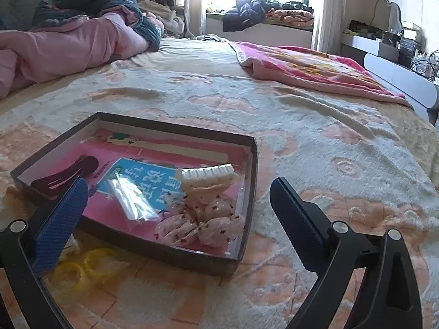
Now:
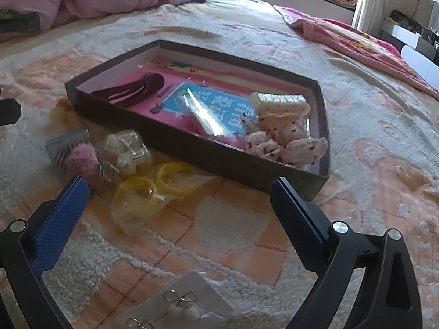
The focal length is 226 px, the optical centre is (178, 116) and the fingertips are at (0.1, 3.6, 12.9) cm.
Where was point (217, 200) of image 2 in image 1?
[138, 279]
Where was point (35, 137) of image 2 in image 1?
out of view
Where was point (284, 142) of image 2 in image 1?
[206, 219]
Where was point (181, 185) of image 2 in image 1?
[104, 270]
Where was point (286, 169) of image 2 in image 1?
[197, 255]
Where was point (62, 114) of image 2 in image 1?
[11, 201]
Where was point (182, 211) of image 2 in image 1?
[107, 290]
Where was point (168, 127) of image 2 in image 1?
[90, 220]
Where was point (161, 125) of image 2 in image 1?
[84, 218]
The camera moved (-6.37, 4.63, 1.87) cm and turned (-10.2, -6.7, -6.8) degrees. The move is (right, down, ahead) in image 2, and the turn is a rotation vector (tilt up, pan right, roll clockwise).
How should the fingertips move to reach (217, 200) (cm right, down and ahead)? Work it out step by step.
Same point in image 1: (138, 279)
Lens distortion: too large to triangulate
Depth ≈ 17.6 cm
Right of the camera ≈ 3.2 cm
Down from the camera ≈ 6.9 cm
Offset = (right, down, depth) - fingertips = (3.2, 6.9, 17.6) - (0.1, 3.6, 12.9) = (3.1, 3.3, 4.7) cm
Would closing now pinch that exact spot? no
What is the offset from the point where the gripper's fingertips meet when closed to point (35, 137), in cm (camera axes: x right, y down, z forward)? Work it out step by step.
Same point in image 1: out of view, so can't triangulate
Depth ≈ 21.7 cm
Right of the camera ≈ -16.1 cm
Down from the camera ≈ 2.3 cm
Offset = (right, down, depth) - fingertips = (-16.1, 2.3, 21.7) - (0.1, 3.6, 12.9) = (-16.2, -1.3, 8.8) cm
Would closing now pinch that exact spot? no
